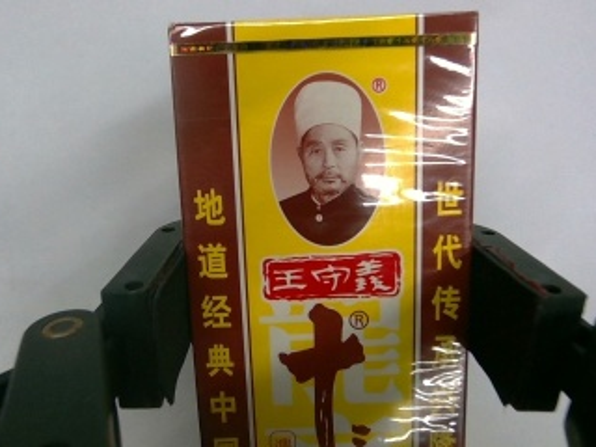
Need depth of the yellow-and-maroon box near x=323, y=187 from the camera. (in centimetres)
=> 7.4 cm.
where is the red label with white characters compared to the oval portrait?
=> just below the portrait
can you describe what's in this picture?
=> a shiny wrapped yellow and maroon box with chinese writing and an oval portrait of a man in a tall white hat sits between black gripper fingers against a pale background.
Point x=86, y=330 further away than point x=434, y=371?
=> No.
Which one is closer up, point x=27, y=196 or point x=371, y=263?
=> Point x=371, y=263.
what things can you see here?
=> a printed box and black gripper fingers
